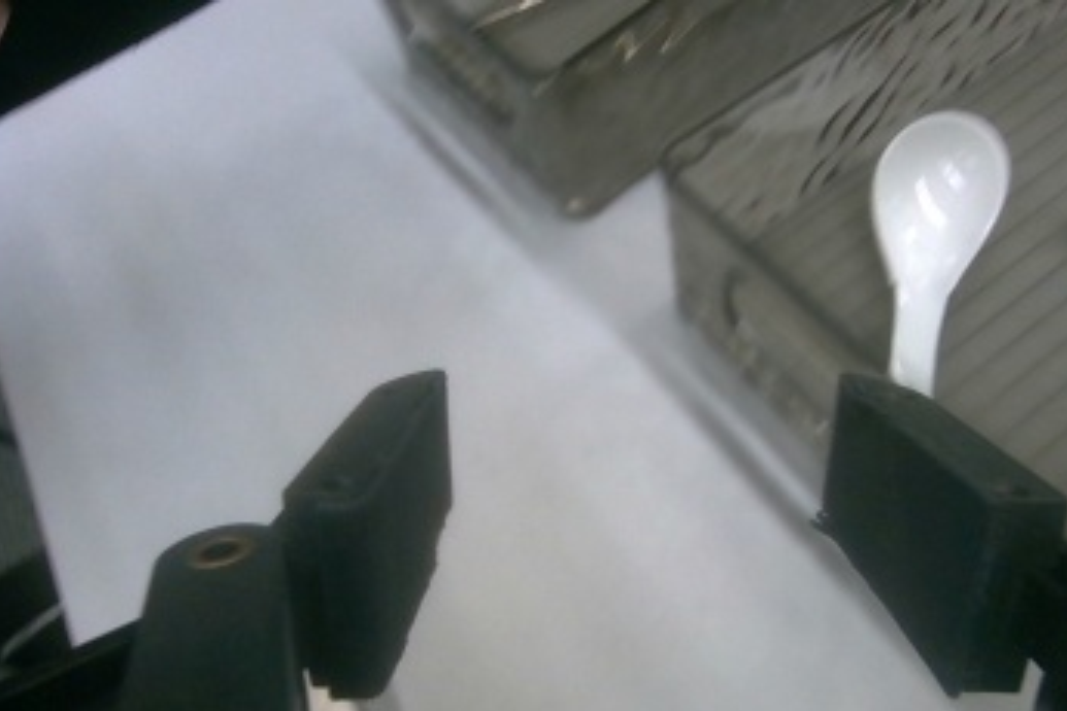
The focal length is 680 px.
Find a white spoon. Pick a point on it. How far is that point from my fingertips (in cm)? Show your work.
Where the fingertips would meet: pixel (630, 410), depth: about 11.2 cm
White spoon: pixel (944, 162), depth: about 23.5 cm
Forward = object depth - fingertip depth = 23.5 - 11.2 = 12.3 cm
Right of the fingertips: about 12.1 cm
Down from the fingertips: about -8.0 cm
Distance = sqrt(forward^2 + right^2 + down^2) = sqrt(12.3^2 + 12.1^2 + (-8.0)^2) = 19.0 cm
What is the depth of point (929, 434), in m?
0.08
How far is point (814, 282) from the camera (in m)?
0.25
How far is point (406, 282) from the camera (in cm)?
28.3
